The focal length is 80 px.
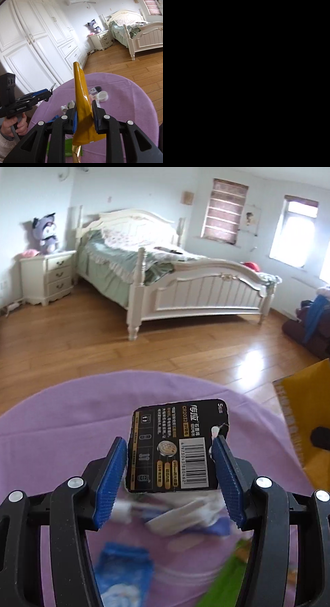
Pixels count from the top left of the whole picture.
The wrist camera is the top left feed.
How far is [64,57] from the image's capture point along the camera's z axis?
123.4 cm

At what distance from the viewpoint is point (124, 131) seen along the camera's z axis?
0.190 feet

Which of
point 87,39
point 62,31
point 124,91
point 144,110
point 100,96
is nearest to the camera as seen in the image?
point 144,110

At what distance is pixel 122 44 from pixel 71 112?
8.572 ft

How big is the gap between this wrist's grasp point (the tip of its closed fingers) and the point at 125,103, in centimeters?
13.8

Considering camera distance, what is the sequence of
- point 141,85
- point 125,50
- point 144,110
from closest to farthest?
point 144,110 → point 141,85 → point 125,50

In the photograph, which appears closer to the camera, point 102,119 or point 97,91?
point 102,119

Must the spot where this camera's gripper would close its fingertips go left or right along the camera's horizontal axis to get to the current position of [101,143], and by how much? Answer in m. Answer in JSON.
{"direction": "right", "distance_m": 0.040}

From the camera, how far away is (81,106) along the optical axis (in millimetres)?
100

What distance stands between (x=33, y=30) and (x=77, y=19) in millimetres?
2083

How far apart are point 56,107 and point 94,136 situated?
28.9 cm

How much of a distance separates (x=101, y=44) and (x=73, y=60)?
53.18 inches

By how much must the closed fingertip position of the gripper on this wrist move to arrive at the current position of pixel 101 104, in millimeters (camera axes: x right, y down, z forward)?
(59, 34, 112)

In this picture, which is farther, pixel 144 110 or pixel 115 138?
pixel 144 110

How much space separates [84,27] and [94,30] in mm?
386

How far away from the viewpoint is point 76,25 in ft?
7.090

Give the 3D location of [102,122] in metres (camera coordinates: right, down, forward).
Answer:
(0.022, 0.043, 0.071)

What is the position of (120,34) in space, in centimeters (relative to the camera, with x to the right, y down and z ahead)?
(83.1, -102.5, 129.3)

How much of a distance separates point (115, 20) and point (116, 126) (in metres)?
3.328

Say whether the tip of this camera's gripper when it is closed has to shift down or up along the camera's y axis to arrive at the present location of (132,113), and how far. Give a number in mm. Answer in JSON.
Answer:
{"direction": "down", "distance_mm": 42}

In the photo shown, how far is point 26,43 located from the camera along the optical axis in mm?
625

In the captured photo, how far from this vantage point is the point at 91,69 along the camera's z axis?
1676 millimetres

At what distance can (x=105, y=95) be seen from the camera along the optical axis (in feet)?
0.799

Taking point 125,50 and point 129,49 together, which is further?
point 125,50

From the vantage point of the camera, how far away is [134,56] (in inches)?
49.35

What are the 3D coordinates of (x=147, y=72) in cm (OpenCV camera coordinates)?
(95.2, -13.2, 80.7)

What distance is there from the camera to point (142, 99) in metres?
0.163
